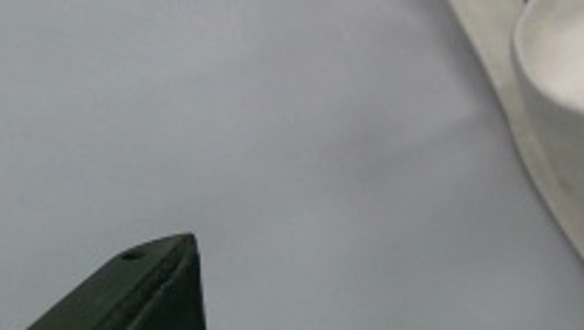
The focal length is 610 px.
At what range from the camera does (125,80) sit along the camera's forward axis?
0.205m

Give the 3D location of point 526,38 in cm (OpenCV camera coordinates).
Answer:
(5.9, -3.2, 15.0)

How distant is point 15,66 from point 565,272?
0.183 meters

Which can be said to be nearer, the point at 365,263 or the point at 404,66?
the point at 365,263

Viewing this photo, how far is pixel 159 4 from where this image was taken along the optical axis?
0.710 feet

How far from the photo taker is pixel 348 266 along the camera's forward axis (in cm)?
18.4

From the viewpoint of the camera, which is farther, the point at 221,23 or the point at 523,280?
the point at 221,23

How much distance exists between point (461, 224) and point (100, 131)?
11.5 cm

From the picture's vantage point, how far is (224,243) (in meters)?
0.185

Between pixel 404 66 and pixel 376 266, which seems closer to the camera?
pixel 376 266

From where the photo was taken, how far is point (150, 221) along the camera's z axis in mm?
187

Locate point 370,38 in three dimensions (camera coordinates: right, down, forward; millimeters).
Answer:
(28, -44, 216)

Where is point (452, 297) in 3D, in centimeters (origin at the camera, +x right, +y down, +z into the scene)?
(4.9, 4.1, 18.1)

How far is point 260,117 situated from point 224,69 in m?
0.021

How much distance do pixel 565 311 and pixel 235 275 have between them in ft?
0.339

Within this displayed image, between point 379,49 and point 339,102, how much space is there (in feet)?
0.085

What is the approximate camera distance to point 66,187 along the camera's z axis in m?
0.191

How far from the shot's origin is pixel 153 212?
188mm

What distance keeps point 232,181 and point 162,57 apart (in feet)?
0.157

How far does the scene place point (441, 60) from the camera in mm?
214

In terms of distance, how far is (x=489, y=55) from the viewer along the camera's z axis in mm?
207
